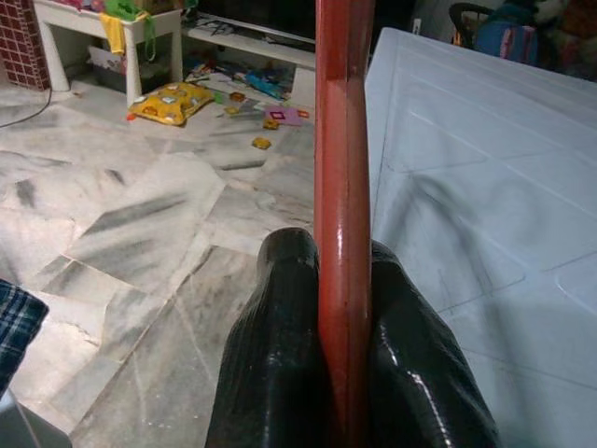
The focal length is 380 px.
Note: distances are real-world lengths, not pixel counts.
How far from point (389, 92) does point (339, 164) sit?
15.72 inches

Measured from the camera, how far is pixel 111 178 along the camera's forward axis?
1330 millimetres

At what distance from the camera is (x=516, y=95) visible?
551 millimetres

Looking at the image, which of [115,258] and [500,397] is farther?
[115,258]

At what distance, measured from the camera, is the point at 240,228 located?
4.056ft

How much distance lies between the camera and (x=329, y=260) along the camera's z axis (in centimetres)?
6.5

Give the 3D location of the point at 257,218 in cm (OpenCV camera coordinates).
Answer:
(-14.7, -1.7, 128.9)

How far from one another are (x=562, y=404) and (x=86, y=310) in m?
1.004

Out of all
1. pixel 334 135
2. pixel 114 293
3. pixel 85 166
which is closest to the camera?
pixel 334 135

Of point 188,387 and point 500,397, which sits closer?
point 500,397

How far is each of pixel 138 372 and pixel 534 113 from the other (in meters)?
0.884

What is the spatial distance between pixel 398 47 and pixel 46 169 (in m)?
1.252

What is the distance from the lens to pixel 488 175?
1.027ft

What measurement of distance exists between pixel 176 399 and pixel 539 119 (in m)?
0.828

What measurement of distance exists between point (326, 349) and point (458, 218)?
0.215 meters

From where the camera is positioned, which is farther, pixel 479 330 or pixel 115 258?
pixel 115 258

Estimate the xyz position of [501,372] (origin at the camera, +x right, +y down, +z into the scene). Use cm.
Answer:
(8.5, 6.4, 16.1)

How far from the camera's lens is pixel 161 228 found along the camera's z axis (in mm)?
1177

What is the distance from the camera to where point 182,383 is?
2.724 feet

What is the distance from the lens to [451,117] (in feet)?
1.354

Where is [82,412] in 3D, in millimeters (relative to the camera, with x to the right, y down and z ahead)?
(-440, 379, 759)

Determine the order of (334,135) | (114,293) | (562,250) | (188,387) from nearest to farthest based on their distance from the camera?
(334,135)
(562,250)
(188,387)
(114,293)

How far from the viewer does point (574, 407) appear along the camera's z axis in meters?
0.155
